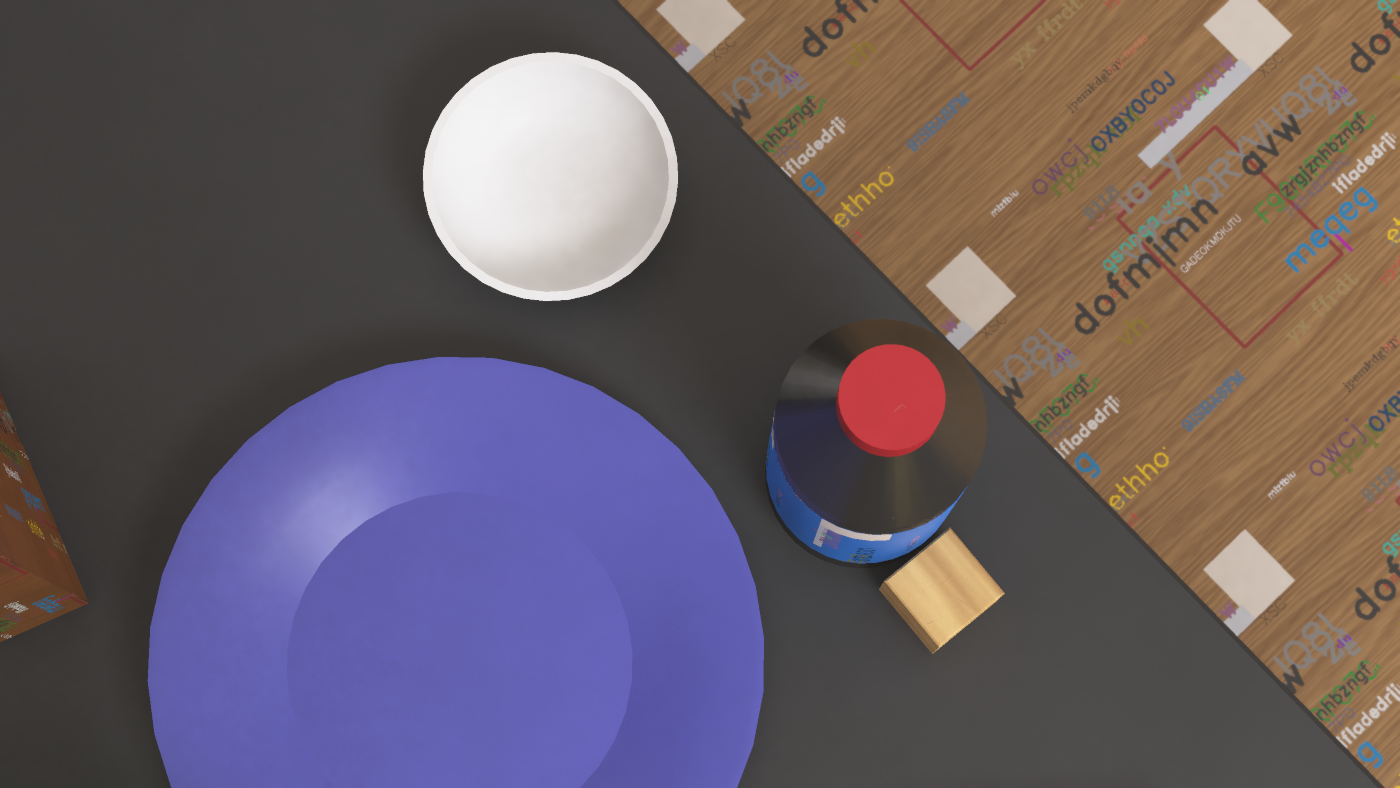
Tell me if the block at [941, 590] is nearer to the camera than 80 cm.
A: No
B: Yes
A: No
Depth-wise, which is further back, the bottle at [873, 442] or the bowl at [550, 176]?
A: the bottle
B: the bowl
B: the bowl
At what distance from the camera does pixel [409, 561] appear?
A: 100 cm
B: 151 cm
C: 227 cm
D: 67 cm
A: 100 cm
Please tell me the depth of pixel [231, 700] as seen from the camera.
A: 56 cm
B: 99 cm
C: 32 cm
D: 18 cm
B: 99 cm
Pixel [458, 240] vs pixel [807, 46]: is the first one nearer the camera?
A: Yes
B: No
A: Yes
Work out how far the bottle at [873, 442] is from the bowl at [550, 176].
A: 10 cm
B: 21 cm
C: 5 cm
B: 21 cm
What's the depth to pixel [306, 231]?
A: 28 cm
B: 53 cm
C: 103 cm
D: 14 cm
C: 103 cm
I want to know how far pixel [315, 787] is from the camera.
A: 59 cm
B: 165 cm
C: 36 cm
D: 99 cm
D: 99 cm
